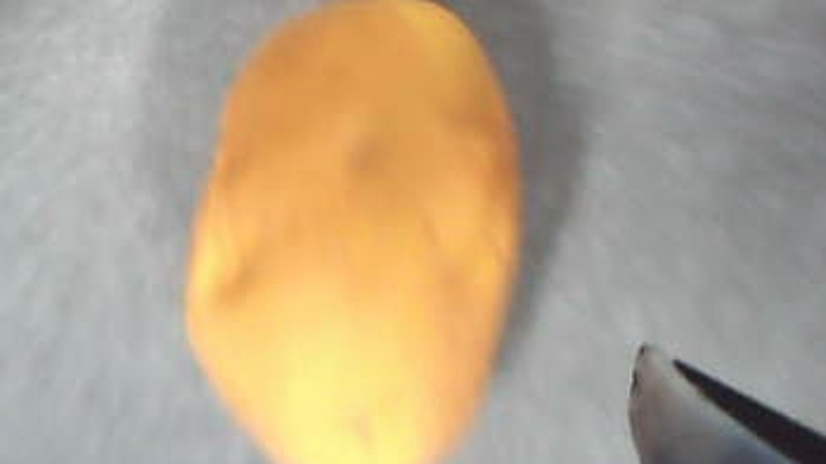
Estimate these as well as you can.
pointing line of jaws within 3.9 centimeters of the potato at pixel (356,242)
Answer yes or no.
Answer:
Yes
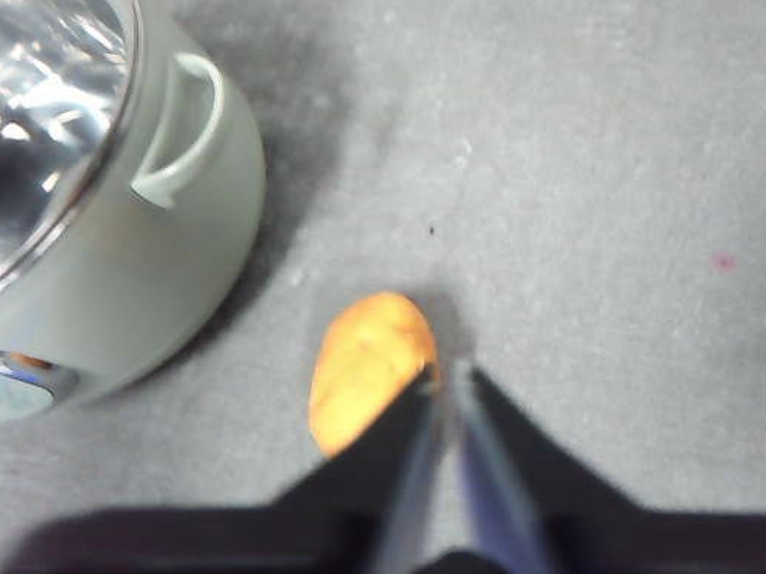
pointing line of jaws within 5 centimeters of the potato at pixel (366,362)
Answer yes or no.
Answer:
No
